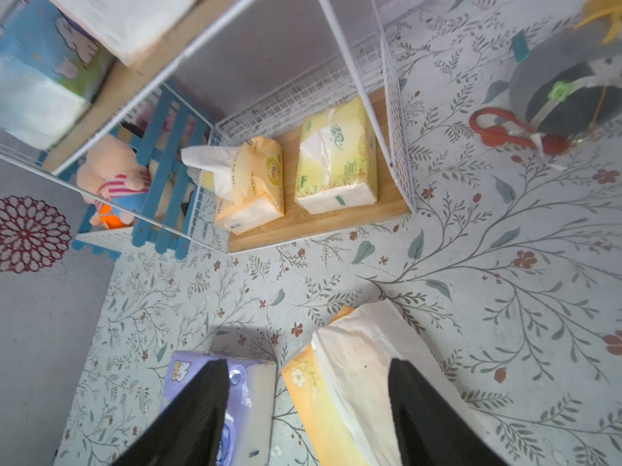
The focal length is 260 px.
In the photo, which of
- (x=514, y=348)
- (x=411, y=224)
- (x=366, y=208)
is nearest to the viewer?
(x=514, y=348)

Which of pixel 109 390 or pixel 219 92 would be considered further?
pixel 219 92

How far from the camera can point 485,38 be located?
0.33m

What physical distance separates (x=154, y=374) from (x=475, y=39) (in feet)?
2.21

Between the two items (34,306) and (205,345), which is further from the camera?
(34,306)

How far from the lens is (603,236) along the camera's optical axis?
8.56 inches

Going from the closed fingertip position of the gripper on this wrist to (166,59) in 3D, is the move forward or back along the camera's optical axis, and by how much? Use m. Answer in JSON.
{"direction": "forward", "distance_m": 0.056}

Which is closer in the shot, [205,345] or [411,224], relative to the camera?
[411,224]

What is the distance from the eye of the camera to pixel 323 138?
31.3cm

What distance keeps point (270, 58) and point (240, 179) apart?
1.006ft

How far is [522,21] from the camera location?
0.31 metres

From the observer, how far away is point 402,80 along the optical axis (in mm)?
377

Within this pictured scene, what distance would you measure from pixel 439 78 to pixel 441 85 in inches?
0.55

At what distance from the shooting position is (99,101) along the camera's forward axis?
20.1 centimetres

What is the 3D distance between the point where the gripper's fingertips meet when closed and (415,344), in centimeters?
15.0

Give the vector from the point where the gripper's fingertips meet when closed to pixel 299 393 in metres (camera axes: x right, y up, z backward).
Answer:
(-0.010, -0.090, -0.148)

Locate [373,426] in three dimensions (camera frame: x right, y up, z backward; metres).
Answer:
(0.047, -0.136, -0.200)

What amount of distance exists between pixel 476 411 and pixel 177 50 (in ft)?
1.07

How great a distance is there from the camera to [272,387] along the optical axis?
0.31m

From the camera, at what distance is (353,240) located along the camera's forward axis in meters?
0.33

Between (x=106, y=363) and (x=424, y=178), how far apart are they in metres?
0.67

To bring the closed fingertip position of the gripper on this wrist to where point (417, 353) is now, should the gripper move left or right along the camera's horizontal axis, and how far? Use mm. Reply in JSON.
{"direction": "right", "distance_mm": 85}

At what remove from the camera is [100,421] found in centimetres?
47.9

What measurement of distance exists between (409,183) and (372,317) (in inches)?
5.84

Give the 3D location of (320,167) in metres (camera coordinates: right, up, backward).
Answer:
(0.012, 0.073, -0.308)

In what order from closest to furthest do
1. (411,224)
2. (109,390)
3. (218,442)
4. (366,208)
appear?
(218,442), (411,224), (366,208), (109,390)

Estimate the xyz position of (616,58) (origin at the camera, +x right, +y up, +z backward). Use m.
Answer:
(0.225, 0.120, -0.192)
